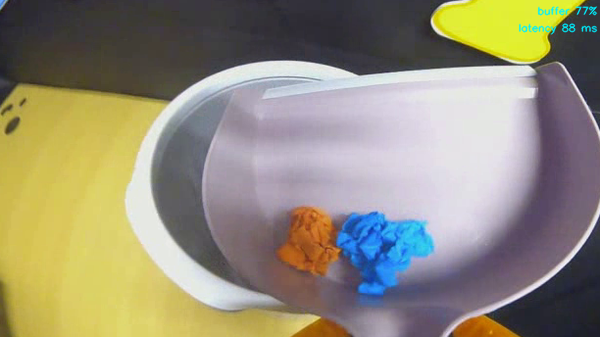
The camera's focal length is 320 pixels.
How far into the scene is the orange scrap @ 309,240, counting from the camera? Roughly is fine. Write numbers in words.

Sixteen centimetres

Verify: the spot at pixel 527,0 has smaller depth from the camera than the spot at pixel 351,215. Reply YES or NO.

NO

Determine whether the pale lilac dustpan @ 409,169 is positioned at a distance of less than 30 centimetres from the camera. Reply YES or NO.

YES

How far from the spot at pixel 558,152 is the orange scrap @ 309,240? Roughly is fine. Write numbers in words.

Fourteen centimetres

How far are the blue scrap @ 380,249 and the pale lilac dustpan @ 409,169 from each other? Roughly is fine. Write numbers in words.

Five centimetres

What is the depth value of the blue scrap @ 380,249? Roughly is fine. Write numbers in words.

Fourteen centimetres

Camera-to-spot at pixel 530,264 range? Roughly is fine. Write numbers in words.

Ten centimetres

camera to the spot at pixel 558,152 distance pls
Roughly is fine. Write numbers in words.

Twelve centimetres

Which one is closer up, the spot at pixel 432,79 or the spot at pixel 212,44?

The spot at pixel 432,79

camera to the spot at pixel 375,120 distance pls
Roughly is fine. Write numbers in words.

Seventeen centimetres

